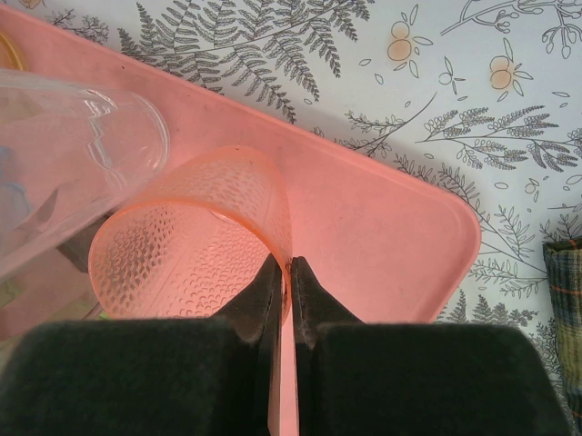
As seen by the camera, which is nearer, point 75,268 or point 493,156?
point 493,156

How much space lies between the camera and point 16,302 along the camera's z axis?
29.4cm

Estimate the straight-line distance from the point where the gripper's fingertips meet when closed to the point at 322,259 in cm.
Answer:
9.9

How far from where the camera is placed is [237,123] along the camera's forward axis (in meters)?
0.222

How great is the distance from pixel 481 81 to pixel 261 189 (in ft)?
0.463

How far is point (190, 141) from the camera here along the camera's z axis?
0.230 meters

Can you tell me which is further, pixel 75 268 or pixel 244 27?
pixel 75 268

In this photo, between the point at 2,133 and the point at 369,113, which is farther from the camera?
the point at 369,113

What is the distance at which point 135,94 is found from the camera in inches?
8.59

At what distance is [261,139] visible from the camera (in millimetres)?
223

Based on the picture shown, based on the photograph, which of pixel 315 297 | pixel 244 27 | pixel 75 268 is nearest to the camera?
pixel 315 297

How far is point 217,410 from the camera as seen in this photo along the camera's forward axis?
33mm

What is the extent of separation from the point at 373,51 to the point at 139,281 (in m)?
0.172

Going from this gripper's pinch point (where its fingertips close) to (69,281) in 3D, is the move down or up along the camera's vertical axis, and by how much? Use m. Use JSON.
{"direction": "down", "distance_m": 0.032}

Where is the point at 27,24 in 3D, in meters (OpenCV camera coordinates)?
(-0.162, -0.118, 0.217)

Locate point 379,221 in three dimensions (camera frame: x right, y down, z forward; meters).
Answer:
(0.056, 0.003, 0.230)

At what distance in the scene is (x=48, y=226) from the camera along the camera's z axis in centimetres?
13.2

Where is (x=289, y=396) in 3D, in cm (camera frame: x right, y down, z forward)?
(-0.1, 5.3, 10.4)

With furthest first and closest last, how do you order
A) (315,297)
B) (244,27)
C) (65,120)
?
(244,27) → (65,120) → (315,297)

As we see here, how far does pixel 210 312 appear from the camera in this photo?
169 mm

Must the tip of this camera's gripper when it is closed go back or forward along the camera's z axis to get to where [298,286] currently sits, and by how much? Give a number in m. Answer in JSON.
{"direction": "back", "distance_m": 0.044}

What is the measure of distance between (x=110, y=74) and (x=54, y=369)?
0.769ft

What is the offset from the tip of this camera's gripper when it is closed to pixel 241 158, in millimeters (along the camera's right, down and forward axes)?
(-25, -49, 37)

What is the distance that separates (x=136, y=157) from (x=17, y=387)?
183 millimetres

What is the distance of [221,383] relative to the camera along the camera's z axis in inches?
1.36

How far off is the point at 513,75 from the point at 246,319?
0.201m
